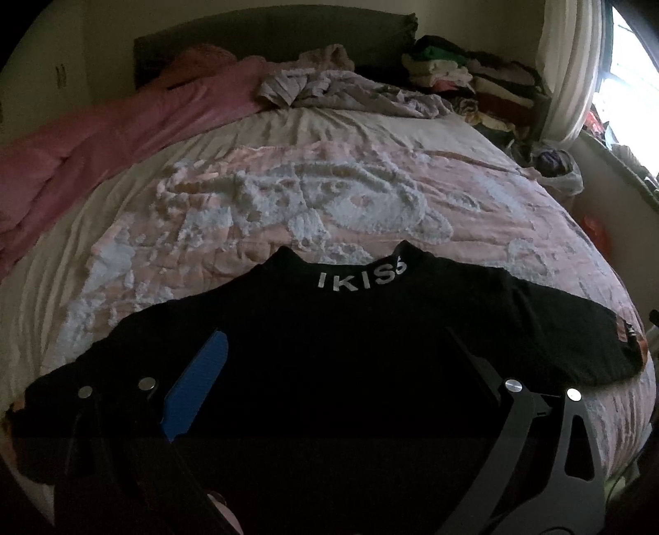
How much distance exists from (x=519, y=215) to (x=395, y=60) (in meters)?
1.694

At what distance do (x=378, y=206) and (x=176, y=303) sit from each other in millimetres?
274

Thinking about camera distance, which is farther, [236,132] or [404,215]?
[236,132]

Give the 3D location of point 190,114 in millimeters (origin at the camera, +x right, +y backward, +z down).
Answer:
(-396, -558, -425)

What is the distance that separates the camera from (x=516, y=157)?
107.6 centimetres

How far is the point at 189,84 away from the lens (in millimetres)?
603

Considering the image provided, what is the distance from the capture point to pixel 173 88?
3.226ft

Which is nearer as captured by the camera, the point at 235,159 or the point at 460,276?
the point at 460,276

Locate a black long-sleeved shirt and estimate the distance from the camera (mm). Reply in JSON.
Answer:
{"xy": [329, 329], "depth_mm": 200}

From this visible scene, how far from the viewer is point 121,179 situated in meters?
0.429

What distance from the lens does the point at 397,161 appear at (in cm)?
46.0

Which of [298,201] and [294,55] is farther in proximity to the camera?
[294,55]

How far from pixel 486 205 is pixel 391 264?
0.278 metres

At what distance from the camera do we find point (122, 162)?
0.461 meters

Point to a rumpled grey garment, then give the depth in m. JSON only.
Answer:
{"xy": [350, 90], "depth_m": 0.727}

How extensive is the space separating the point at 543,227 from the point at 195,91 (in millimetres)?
993

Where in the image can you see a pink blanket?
(103, 136)

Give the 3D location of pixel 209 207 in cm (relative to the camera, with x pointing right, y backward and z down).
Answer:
(-16.6, -32.0, -7.6)

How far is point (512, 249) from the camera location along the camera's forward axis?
0.299 m

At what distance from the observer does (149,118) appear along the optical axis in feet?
1.651
